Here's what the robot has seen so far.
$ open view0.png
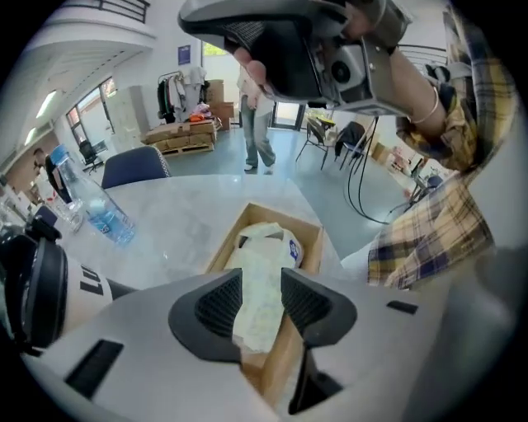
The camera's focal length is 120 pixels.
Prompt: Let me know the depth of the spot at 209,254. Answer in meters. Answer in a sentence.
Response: Relative to the camera, the spot at 209,254 sits at a depth of 0.21 metres.

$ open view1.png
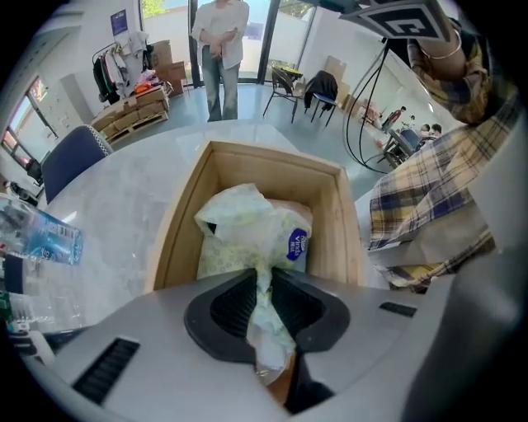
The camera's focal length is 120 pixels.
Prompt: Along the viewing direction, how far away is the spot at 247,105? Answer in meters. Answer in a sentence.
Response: From where the picture was taken, the spot at 247,105 is about 1.73 metres away.

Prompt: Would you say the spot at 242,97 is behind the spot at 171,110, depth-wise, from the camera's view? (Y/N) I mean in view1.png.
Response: Y

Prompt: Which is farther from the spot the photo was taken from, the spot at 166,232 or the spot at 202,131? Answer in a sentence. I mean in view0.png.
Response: Of the spot at 166,232 and the spot at 202,131, the one farther from the camera is the spot at 202,131.

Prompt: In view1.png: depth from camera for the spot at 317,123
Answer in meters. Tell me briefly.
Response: The depth of the spot at 317,123 is 1.83 metres.

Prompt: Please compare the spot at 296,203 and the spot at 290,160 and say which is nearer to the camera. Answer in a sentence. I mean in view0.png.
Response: Measured from the camera, the closer of the spot at 296,203 and the spot at 290,160 is the spot at 296,203.

